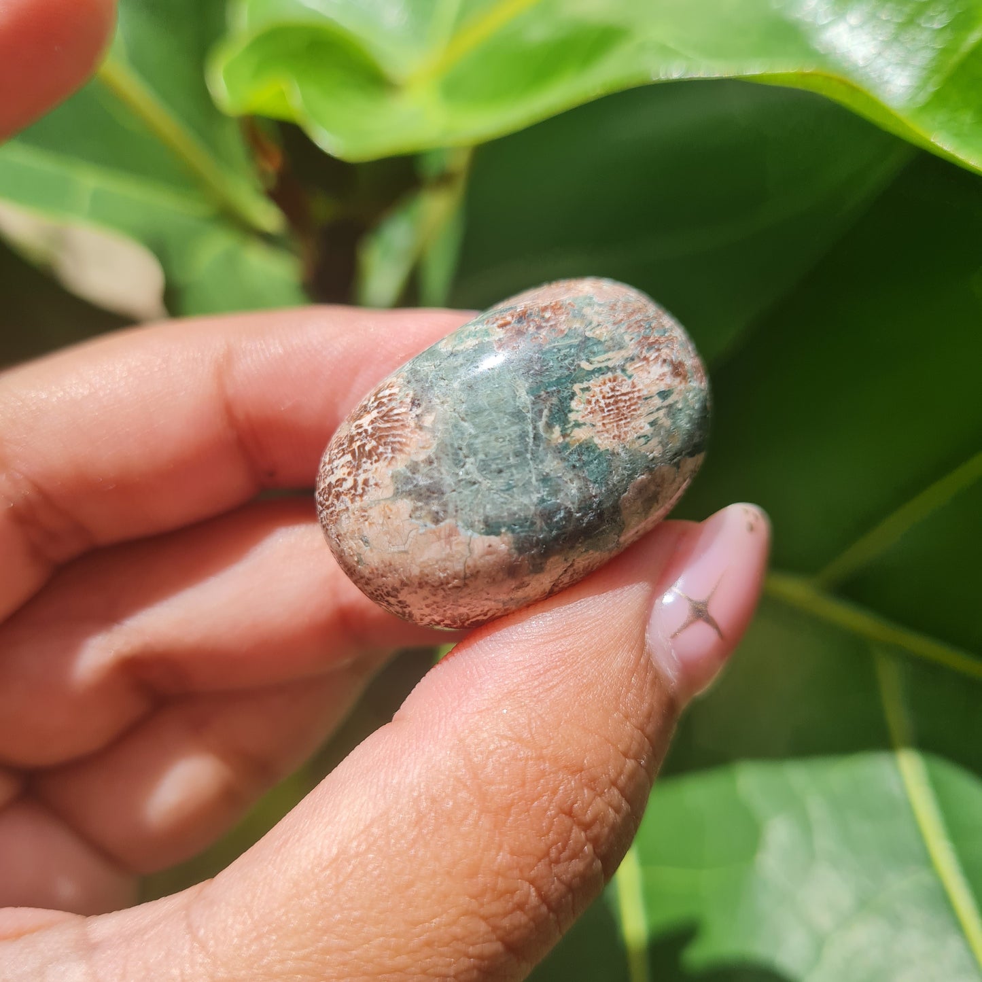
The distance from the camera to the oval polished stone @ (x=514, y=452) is nine centimetres.
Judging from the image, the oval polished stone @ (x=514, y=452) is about four centimetres long.
